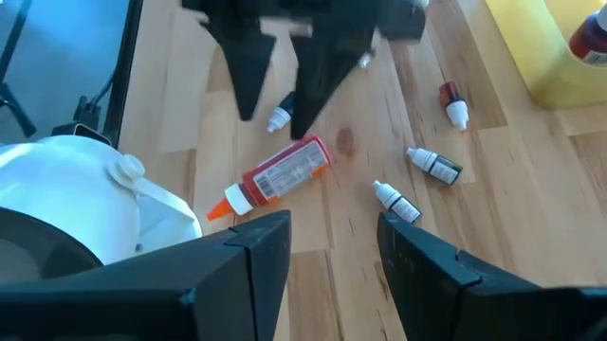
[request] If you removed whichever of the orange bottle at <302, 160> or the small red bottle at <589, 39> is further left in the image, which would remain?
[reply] The small red bottle.
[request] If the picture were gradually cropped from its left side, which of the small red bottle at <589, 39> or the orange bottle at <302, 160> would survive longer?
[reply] The small red bottle.
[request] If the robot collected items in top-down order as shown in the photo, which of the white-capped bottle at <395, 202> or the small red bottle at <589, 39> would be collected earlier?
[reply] The small red bottle.
